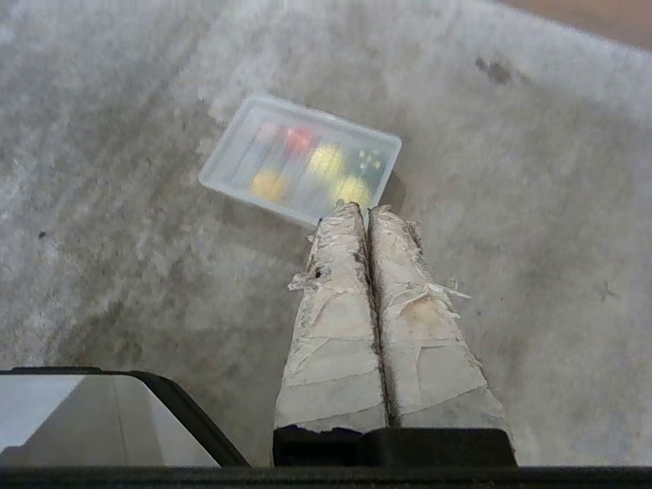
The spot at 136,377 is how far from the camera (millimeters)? Around 412 mm.
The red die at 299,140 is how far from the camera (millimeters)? Around 706 mm.
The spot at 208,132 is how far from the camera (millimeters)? Around 785 mm.
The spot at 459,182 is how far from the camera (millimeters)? Around 718 mm.
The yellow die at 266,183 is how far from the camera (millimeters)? Around 689 mm.
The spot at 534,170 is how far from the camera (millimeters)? Around 716 mm.
